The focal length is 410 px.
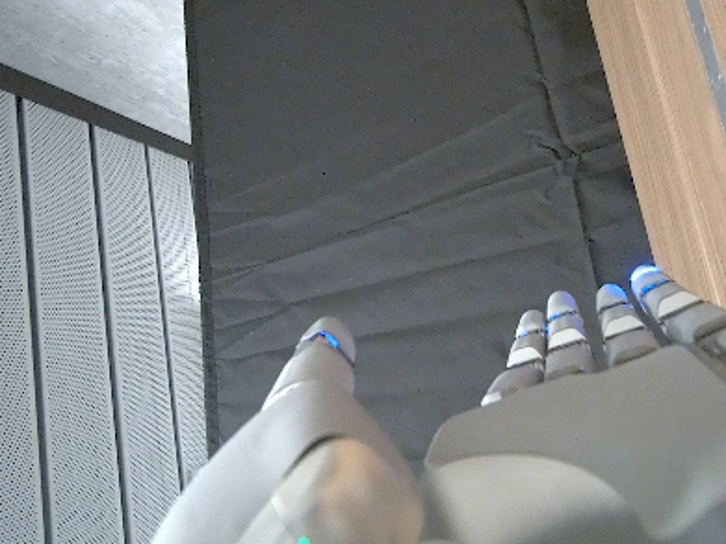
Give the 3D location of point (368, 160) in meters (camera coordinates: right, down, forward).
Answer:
(0.018, -0.190, 0.779)

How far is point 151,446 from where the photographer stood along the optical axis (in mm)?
1561

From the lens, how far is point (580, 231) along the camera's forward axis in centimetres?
55.6

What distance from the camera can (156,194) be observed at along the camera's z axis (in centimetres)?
181.8

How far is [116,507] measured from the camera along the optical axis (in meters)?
1.423

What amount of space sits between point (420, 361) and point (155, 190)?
148.0cm

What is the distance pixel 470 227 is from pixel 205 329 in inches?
23.22

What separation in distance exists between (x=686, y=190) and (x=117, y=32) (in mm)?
1547

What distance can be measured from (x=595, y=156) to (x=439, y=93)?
29.0 cm

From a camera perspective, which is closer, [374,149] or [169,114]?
[374,149]

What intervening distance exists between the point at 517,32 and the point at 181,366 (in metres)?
1.581

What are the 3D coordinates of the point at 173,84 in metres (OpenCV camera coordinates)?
(-0.629, -0.602, 1.622)

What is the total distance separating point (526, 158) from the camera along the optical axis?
23.86 inches

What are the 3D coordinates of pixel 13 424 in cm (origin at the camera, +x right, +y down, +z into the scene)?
(-85.9, 35.8, 128.4)

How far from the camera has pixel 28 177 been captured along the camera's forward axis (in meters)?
1.459

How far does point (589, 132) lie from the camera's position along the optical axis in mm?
548

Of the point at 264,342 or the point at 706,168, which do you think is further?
the point at 264,342

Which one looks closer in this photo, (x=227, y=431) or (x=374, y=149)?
(x=374, y=149)

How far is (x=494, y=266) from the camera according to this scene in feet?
2.083

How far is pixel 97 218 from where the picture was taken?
1599mm

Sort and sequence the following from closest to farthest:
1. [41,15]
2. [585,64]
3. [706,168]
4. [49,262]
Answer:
[706,168] → [585,64] → [41,15] → [49,262]

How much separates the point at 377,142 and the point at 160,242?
1277mm

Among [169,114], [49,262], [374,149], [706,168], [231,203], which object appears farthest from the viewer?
[169,114]
